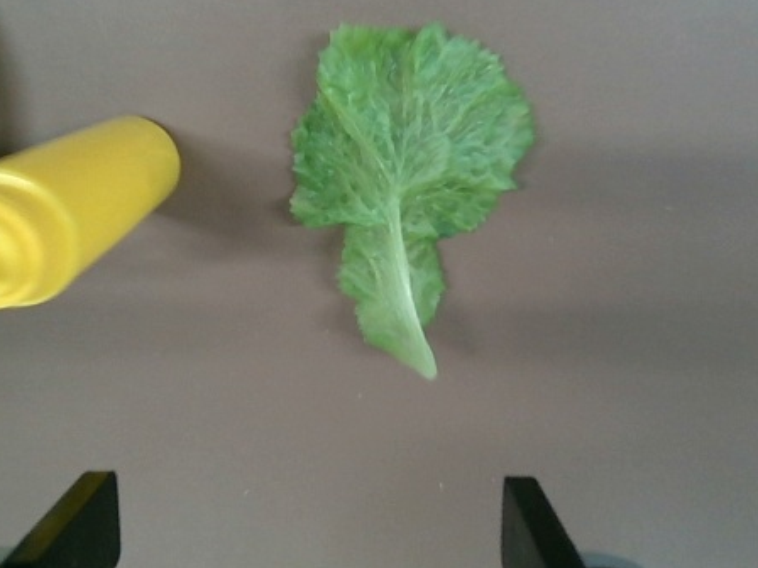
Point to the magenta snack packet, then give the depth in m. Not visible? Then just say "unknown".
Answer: unknown
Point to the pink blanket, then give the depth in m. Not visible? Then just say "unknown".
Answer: unknown
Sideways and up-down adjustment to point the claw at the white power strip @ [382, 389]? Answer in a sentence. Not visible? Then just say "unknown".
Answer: unknown
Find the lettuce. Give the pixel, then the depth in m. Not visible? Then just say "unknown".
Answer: [406, 174], 0.318 m
